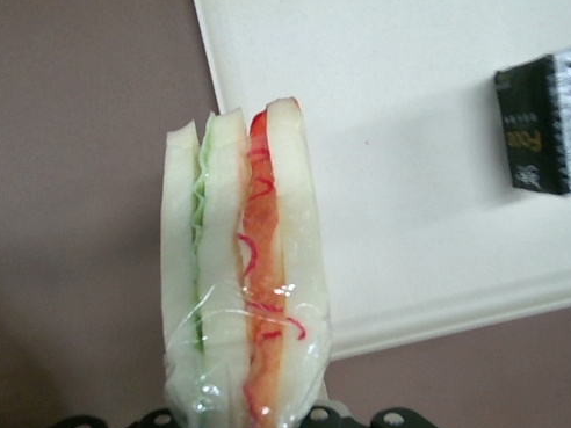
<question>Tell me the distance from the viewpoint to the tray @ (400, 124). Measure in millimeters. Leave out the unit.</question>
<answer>276</answer>
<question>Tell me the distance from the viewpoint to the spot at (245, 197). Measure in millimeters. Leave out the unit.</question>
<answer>137</answer>
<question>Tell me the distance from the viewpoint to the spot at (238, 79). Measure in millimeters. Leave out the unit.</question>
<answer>271</answer>
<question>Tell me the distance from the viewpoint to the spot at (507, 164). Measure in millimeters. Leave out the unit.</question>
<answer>280</answer>
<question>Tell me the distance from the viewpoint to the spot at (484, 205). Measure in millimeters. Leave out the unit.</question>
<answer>283</answer>
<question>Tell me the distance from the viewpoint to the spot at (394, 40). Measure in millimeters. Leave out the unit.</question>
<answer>269</answer>
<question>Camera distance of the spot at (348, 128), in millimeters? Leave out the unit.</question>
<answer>275</answer>
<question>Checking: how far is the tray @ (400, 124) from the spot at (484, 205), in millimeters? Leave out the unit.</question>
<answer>76</answer>
